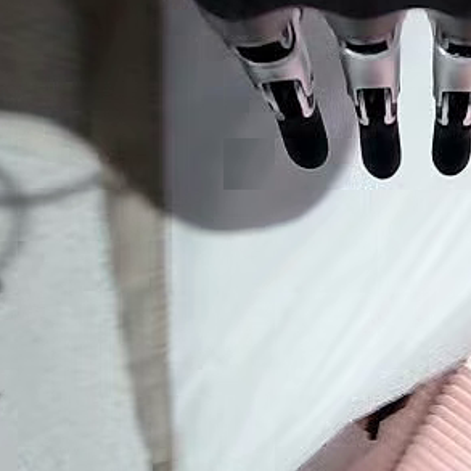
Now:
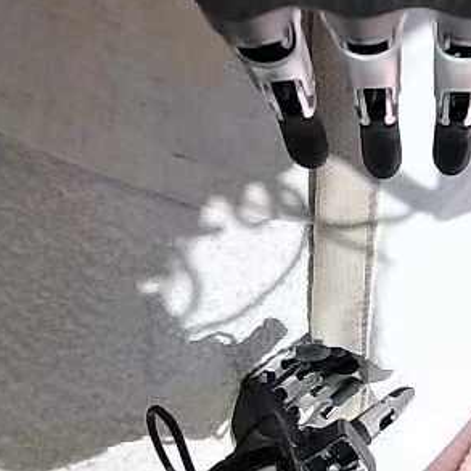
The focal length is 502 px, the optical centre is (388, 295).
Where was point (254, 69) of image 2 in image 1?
on the gripper
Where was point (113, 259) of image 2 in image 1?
out of view
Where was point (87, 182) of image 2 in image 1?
out of view
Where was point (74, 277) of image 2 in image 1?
out of view
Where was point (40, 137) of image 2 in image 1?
out of view
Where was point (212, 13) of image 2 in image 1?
on the gripper
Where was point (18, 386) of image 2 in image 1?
out of view
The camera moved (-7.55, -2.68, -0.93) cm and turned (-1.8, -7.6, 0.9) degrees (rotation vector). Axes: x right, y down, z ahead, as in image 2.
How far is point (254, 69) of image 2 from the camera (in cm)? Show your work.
Match in image 1: it moves with the camera, so can't triangulate
Depth by eye ≈ 12.4 cm
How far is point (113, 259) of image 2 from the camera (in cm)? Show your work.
Match in image 1: out of view, so can't triangulate
Depth by eye ≈ 27.3 cm
